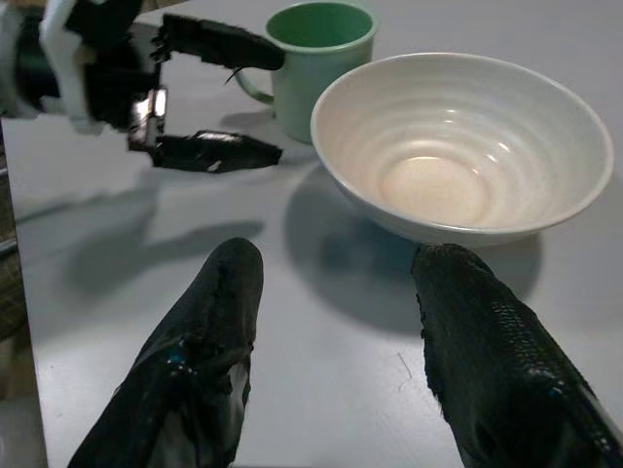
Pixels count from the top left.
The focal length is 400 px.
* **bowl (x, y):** (457, 147)
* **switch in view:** no
